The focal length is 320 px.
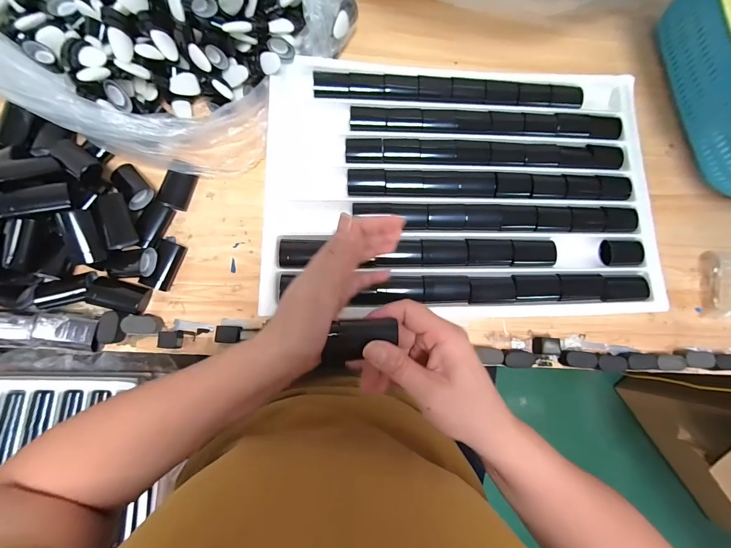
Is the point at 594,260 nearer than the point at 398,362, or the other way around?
the point at 398,362

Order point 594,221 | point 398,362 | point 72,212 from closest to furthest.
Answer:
1. point 398,362
2. point 72,212
3. point 594,221

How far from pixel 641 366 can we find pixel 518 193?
26.0cm

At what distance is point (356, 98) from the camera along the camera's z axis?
418 millimetres

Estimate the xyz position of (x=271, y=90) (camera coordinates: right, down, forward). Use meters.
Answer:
(-0.120, -0.233, 0.402)

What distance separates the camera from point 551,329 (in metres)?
0.41

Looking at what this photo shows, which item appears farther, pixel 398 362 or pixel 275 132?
pixel 275 132

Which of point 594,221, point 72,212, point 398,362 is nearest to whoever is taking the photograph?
point 398,362

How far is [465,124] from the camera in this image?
41.9 cm

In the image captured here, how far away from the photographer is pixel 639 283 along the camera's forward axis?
1.339 ft

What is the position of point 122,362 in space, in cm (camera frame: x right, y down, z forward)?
(-48.2, 17.7, 62.7)

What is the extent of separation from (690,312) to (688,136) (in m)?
0.26

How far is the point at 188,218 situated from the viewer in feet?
1.30

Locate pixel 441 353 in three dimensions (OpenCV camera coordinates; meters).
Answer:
(0.056, 0.059, 0.233)

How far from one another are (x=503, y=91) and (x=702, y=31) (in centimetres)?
26.3

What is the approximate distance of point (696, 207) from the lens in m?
0.46

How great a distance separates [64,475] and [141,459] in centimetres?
5.1

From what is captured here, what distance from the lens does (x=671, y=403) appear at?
0.90 meters

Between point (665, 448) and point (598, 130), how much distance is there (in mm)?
1223

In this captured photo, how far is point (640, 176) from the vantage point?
0.43m

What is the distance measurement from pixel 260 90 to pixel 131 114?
0.15 metres

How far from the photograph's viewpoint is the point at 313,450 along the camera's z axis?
0.23 meters
